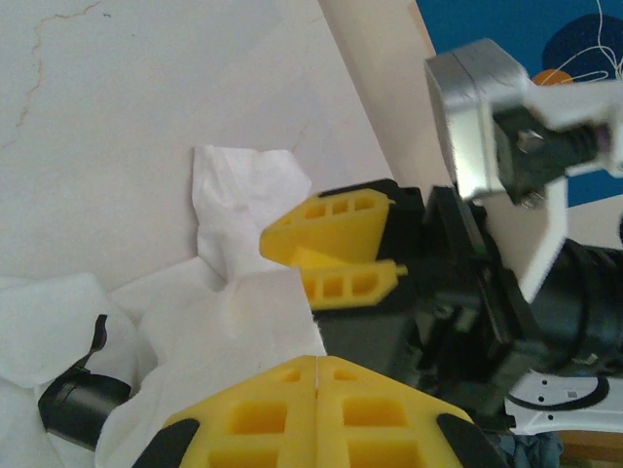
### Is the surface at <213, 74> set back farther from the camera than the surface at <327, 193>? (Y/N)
Y

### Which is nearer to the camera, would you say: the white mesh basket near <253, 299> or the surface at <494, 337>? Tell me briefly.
There isn't a white mesh basket in this view.

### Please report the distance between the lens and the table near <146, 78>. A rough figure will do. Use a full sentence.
The camera's distance to the table near <146, 78> comes out to 353 millimetres.

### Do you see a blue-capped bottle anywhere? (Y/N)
N

